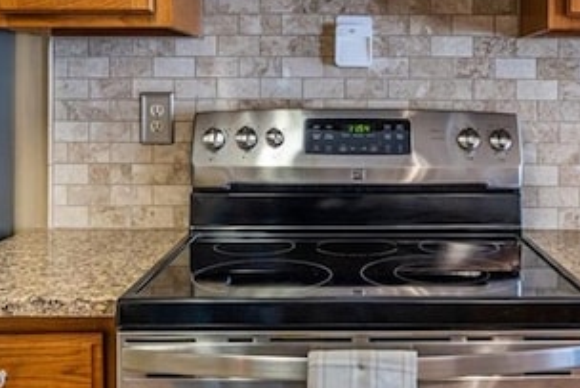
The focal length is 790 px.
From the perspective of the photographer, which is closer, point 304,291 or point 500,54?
point 304,291

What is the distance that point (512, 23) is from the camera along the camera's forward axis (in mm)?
1814

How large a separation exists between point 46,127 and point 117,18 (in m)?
0.45

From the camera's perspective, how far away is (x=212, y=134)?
71.4 inches

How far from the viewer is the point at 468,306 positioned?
126 centimetres

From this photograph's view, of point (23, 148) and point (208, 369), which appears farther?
point (23, 148)

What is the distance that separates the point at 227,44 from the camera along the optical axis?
6.17 feet

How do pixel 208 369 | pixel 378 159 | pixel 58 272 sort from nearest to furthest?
pixel 208 369 → pixel 58 272 → pixel 378 159

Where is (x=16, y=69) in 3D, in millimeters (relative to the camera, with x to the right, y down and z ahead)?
(-634, -292, 1898)

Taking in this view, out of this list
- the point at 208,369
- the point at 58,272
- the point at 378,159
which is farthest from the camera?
the point at 378,159

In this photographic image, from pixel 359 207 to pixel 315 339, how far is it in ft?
1.85

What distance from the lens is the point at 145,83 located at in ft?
6.26

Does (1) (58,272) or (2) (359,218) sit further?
(2) (359,218)

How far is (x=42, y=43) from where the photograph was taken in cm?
193

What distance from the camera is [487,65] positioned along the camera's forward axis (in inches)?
72.0

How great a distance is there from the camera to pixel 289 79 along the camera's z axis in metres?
1.87

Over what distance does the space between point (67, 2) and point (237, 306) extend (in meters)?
0.72

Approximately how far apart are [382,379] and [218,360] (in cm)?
26

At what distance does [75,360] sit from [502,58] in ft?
3.73

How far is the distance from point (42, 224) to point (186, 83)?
478 mm

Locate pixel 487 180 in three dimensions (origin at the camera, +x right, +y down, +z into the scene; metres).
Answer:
(0.45, -0.03, 1.76)

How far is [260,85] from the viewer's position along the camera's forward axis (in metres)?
1.88

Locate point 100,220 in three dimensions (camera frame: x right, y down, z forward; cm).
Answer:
(-45, 6, 195)
